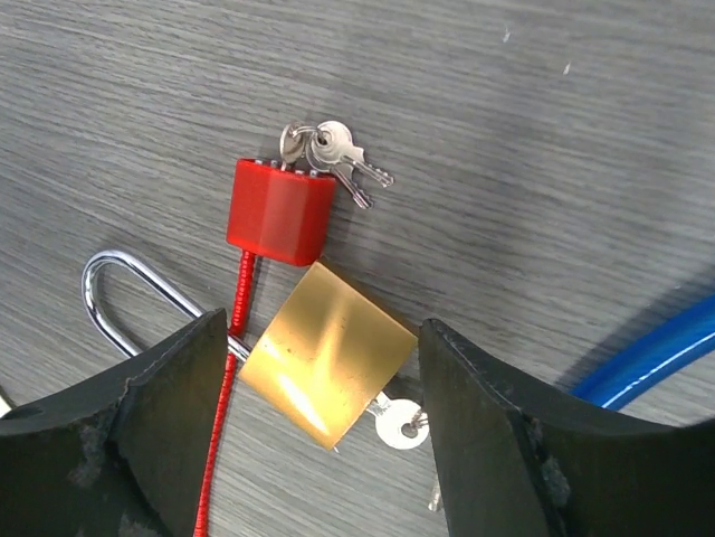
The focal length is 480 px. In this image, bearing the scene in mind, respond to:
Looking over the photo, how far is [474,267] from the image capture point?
0.167 meters

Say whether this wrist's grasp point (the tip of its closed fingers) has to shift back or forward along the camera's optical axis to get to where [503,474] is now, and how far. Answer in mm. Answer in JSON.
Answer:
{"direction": "back", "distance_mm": 70}

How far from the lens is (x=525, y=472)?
0.070 meters

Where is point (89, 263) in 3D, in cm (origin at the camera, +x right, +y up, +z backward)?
(-11.3, 0.2, -19.6)

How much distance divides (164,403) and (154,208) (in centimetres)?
12.5

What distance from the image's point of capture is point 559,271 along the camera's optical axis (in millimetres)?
160

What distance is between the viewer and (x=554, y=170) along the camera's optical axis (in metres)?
0.156

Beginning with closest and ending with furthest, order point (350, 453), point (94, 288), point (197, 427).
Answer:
point (197, 427)
point (350, 453)
point (94, 288)

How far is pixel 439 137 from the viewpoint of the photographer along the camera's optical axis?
0.163 meters

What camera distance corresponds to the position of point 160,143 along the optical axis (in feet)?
0.629

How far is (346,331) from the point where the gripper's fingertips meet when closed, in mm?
18

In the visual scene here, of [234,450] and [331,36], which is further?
[234,450]

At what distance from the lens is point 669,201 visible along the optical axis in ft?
0.489

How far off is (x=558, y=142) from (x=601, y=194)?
0.021 m

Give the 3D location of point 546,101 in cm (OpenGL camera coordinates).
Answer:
(5.9, 5.2, -15.4)

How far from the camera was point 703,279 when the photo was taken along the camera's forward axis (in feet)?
0.491

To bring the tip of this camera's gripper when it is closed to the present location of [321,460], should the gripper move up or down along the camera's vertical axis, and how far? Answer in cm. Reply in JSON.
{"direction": "down", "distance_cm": 6.0}

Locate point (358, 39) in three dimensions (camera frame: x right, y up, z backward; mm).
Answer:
(0, 78, -166)

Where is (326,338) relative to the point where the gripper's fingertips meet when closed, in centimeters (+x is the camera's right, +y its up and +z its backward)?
(0.2, -0.7, -1.8)

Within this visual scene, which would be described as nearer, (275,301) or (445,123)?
(445,123)

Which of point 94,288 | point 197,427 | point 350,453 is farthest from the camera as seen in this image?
point 94,288

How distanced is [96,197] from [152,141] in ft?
0.126

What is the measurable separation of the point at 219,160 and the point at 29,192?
102mm

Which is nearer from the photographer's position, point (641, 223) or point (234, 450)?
point (641, 223)

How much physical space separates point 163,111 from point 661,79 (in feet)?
0.565

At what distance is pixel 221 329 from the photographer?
0.143 m

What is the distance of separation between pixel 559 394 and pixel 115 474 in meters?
0.076
